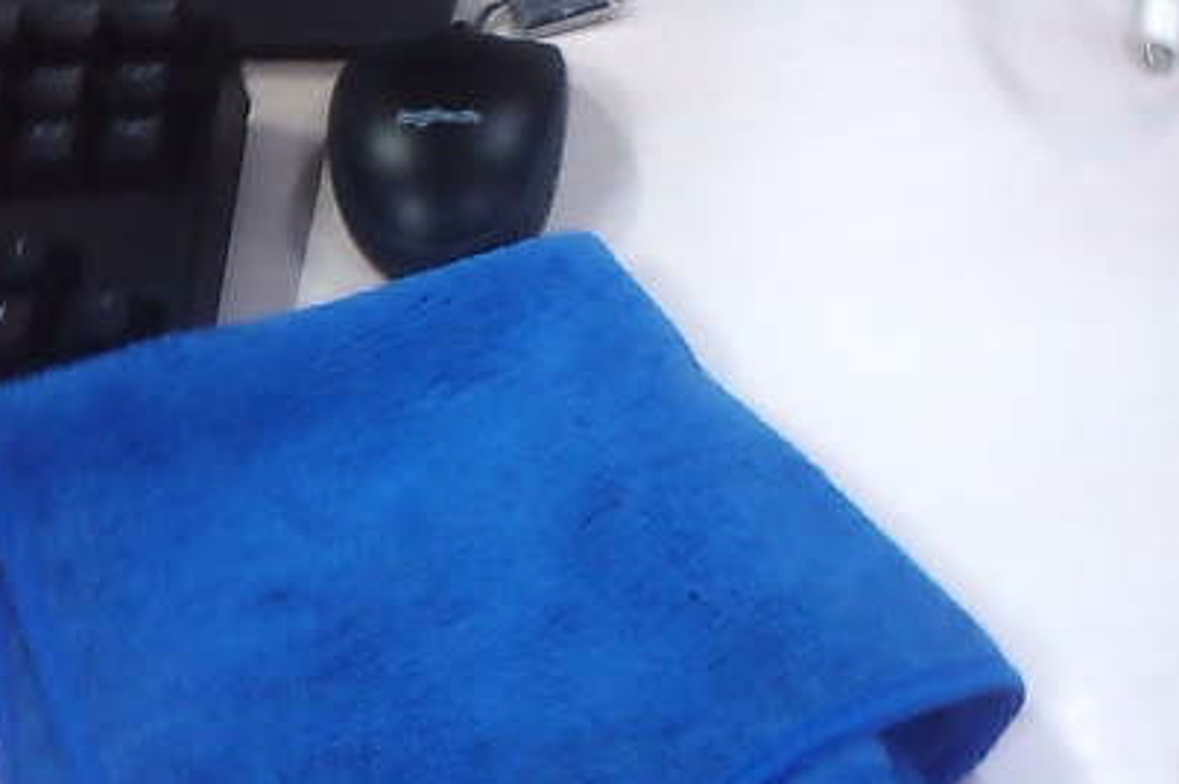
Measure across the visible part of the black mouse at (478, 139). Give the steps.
True size: about 6.0 cm
Endpoints: (330, 177), (565, 117)
Size in the image = sqrt((565 - 330)^2 + (177 - 117)^2) = 243 px
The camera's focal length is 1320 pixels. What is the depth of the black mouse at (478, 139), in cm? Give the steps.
Distance from the camera = focal length * true size / size in the image = 1320 * 6.0 / 243 = 32.6 cm
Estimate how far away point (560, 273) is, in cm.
29.8
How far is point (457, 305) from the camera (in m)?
0.287
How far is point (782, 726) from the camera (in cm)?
20.4
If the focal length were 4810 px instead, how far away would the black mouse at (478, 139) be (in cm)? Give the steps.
Distance from the camera = focal length * true size / size in the image = 4810 * 6.0 / 243 = 118.8 cm
